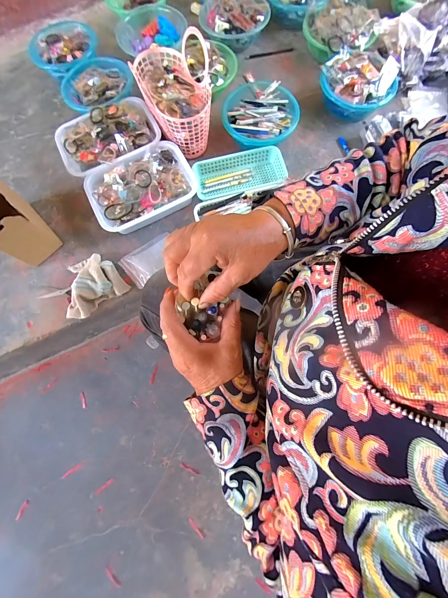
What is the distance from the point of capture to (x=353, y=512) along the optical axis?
0.157 metres

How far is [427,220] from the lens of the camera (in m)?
0.154

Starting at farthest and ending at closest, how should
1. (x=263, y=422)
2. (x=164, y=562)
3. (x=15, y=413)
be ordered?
1. (x=15, y=413)
2. (x=164, y=562)
3. (x=263, y=422)

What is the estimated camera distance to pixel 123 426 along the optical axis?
0.783 meters

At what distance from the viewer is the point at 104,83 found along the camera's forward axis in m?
0.807

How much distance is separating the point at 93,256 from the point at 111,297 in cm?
12.1

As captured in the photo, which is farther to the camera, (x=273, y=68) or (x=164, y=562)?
(x=273, y=68)

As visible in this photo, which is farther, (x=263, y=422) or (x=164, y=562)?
(x=164, y=562)

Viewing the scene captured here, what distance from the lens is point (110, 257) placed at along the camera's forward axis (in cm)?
74.1

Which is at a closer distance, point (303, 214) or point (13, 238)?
point (303, 214)

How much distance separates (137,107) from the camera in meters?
0.799

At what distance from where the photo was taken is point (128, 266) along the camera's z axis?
68.0 cm

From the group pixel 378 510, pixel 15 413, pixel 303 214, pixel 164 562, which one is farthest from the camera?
pixel 15 413

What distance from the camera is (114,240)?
2.488 feet

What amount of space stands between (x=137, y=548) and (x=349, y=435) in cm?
86.0

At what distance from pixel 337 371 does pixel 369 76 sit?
3.314 ft

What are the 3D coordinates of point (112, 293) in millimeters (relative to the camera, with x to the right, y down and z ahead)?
(-309, -15, 708)

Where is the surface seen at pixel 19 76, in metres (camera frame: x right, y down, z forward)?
(-0.773, -0.841, 0.963)

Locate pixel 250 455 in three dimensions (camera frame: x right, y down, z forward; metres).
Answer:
(0.027, 0.165, 0.268)

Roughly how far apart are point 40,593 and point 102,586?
0.168 metres

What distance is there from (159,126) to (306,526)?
0.934 m

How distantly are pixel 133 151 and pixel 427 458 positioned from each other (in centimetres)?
88.0

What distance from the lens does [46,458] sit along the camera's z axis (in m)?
0.765
